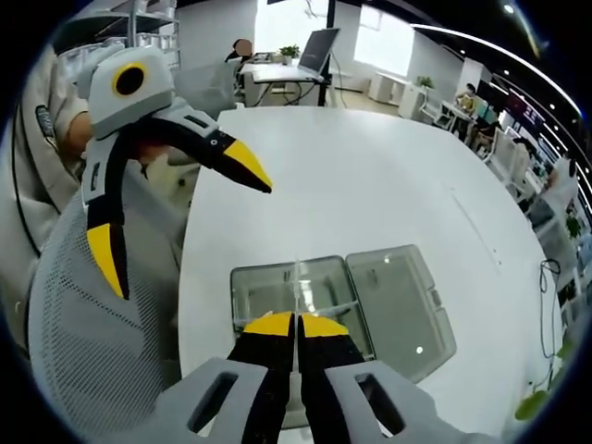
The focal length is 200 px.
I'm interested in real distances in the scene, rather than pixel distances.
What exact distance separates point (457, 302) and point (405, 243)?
134mm

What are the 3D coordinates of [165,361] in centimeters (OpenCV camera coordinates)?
(-16.5, 17.0, 16.0)

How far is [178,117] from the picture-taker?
0.416ft

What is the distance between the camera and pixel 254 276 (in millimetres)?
194

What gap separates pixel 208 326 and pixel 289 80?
0.769 meters

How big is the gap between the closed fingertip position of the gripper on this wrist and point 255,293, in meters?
0.104

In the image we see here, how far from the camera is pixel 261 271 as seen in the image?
0.624ft

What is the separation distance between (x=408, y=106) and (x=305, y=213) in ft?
12.157

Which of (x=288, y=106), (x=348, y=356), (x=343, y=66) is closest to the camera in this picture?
(x=348, y=356)

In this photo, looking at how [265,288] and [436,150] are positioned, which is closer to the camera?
[265,288]

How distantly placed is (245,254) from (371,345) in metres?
0.182

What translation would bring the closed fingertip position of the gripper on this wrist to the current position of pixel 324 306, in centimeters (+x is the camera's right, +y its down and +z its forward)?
(2.7, 3.0, 8.3)

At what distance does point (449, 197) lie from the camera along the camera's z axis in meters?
0.361

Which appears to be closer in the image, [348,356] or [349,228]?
[348,356]

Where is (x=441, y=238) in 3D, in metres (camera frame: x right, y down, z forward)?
(0.262, 0.021, 0.283)

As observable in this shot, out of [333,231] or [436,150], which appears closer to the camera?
[333,231]

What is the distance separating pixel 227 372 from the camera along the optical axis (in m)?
0.049

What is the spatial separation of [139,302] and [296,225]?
243 millimetres

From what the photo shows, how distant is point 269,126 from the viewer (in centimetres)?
48.9

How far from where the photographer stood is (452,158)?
0.516 metres

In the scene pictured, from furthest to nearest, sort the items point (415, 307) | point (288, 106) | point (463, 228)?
point (288, 106) → point (463, 228) → point (415, 307)

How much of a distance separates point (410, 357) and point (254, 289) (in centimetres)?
19.4

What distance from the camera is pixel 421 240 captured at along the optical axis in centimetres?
27.7

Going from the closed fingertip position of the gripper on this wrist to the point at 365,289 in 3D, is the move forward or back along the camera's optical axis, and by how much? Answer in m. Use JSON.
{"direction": "forward", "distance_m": 0.069}

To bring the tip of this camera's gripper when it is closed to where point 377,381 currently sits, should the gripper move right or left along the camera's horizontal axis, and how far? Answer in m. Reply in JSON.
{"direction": "right", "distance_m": 0.023}

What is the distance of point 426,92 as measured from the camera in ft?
6.946

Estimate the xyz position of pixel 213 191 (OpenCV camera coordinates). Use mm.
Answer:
(-145, -60, 316)
